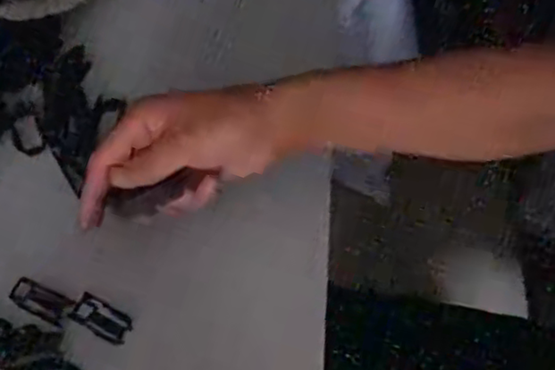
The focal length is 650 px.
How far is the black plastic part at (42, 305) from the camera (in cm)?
41.4
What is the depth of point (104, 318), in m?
0.408
